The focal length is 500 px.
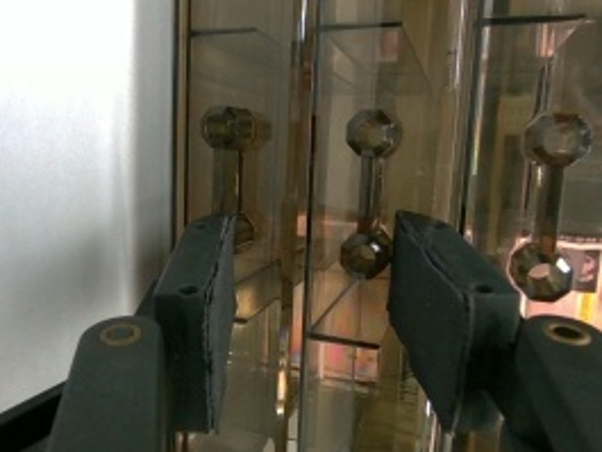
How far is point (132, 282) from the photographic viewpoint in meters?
0.12

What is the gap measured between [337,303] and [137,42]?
7.6 centimetres

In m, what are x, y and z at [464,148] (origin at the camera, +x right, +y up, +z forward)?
(0.033, 0.016, 0.103)

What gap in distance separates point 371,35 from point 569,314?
0.220ft

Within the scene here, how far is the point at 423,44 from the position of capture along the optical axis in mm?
104

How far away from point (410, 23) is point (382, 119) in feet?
0.07

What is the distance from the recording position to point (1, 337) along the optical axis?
8.2cm

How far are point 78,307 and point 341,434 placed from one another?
2.73 inches

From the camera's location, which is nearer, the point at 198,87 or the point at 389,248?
the point at 389,248

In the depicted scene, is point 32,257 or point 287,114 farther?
point 287,114

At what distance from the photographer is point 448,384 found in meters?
0.07

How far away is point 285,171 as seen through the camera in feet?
0.38

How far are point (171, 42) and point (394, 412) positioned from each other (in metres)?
0.10

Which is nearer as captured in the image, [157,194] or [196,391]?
[196,391]

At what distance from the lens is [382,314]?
3.94 inches

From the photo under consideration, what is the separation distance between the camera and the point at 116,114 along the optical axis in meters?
0.10

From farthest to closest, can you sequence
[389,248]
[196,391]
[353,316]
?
1. [353,316]
2. [389,248]
3. [196,391]

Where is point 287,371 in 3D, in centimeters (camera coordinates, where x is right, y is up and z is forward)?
(-0.4, -3.6, 12.2)

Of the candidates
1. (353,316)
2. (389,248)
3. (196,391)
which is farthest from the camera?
(353,316)

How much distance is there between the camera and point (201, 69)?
0.12m

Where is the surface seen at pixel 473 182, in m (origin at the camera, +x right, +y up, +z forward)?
(0.035, 0.009, 0.101)

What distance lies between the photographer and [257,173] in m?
0.12

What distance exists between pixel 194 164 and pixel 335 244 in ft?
0.13
